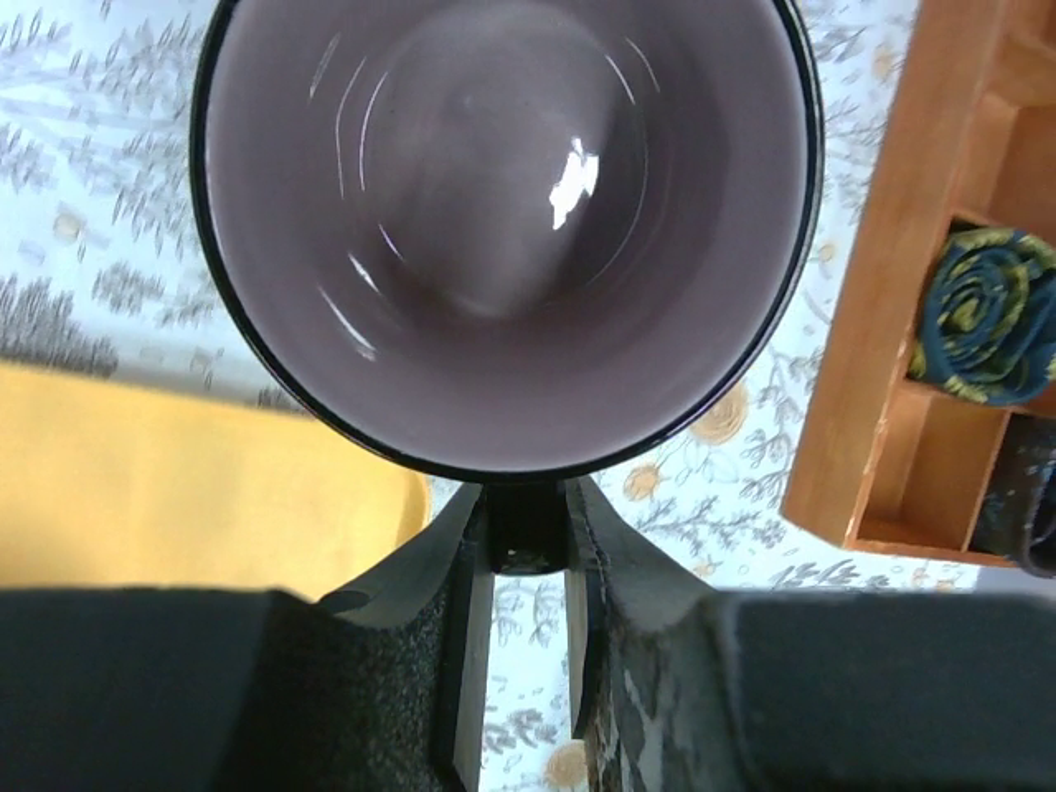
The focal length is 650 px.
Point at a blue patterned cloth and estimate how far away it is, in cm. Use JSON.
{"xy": [987, 317], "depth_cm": 33.5}
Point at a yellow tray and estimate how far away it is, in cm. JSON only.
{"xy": [129, 485], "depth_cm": 25.0}
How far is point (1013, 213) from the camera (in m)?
0.355
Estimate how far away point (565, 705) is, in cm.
34.3
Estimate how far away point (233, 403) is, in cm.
26.0
